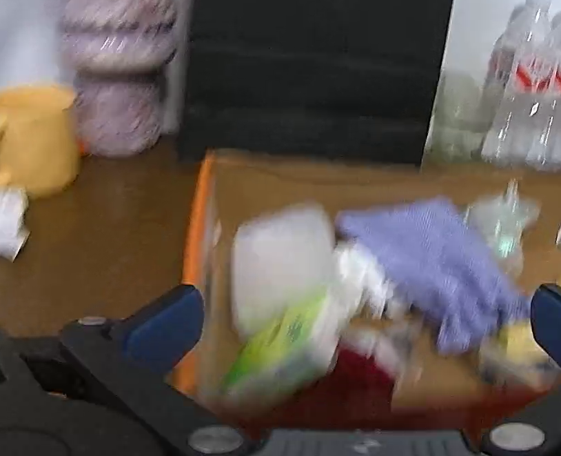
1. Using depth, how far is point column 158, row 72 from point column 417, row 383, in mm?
roughly 411 mm
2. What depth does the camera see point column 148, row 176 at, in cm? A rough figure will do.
roughly 50 cm
